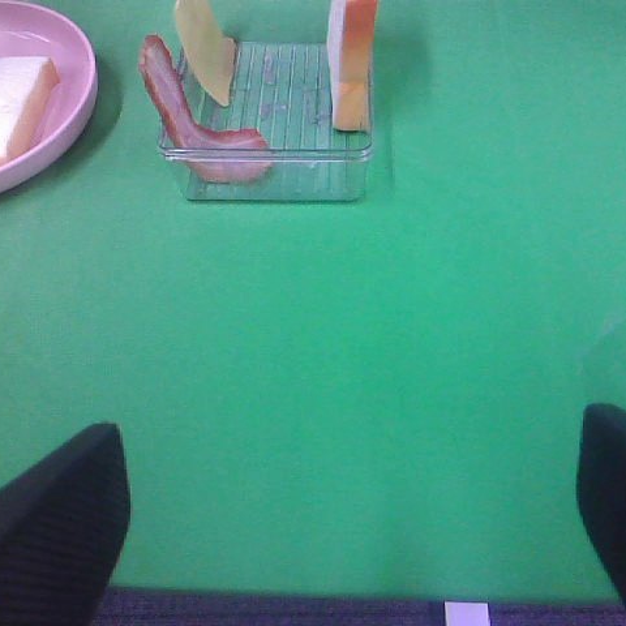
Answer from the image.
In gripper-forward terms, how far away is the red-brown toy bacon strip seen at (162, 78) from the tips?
Still 32.2 cm.
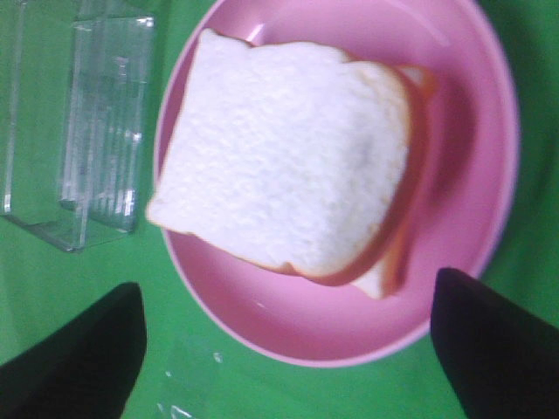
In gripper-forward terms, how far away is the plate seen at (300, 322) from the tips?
Still 10.1 cm.
